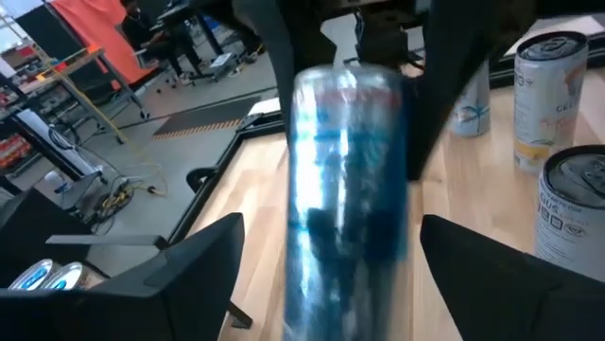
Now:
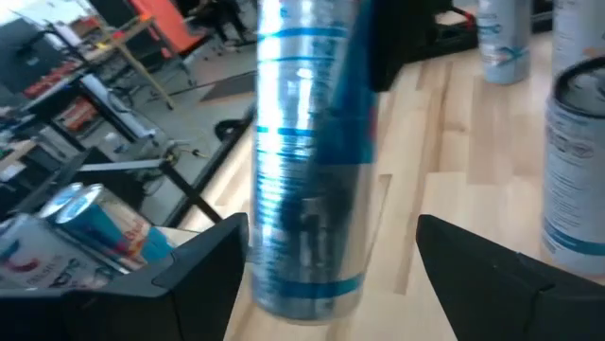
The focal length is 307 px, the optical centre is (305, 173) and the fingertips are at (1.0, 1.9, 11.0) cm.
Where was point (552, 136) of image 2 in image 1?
[546, 215]
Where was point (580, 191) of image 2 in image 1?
[572, 261]
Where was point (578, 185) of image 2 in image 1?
[570, 256]
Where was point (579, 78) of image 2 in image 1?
[562, 166]
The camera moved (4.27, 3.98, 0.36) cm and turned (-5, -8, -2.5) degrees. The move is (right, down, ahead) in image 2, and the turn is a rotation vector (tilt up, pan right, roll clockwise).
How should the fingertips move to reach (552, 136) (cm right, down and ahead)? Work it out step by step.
Same point in image 1: (546, 215)
Lens distortion: small
With the camera's turn undone = (546, 215) rotated by (5, 8, 2.5) degrees = (619, 204)
Disparity in y = 204 - 136 = 68 px
Pixels from centre = 204 - 173 = 31 px
Depth = (focal length × move down - pixels from centre × move ahead) / disparity = (307 × 3.98 - 31 × 0.36) / 68 = (1221.86 - 11.16) / 68 = 1210.7 / 68 = 17.8 cm
Right of the camera ≈ 14.5 cm
Down from the camera ≈ -2.1 cm
Offset = (right, down, depth) - fingertips = (14.5, -2.1, 17.8) - (1.0, 1.9, 11.0) = (13.5, -4.0, 6.8) cm
Between the fingers? no
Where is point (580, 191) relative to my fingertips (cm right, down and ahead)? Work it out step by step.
Same point in image 1: (572, 261)
Lens distortion: small
With the camera's turn undone = (572, 261) rotated by (5, 8, 2.5) degrees = (646, 257)
Disparity in x = 646 - 580 = 66 px
Pixels from centre = 646 - 305 = 341 px
Depth = (focal length × move right - pixels from centre × move ahead) / disparity = (307 × 4.27 - 341 × 0.36) / 66 = (1310.89 - 122.76) / 66 = 1188.13 / 66 = 18.0 cm
Right of the camera ≈ 16.4 cm
Down from the camera ≈ 1.1 cm
Offset = (right, down, depth) - fingertips = (16.4, 1.1, 18.0) - (1.0, 1.9, 11.0) = (15.4, -0.8, 7.0) cm
Between the fingers? no
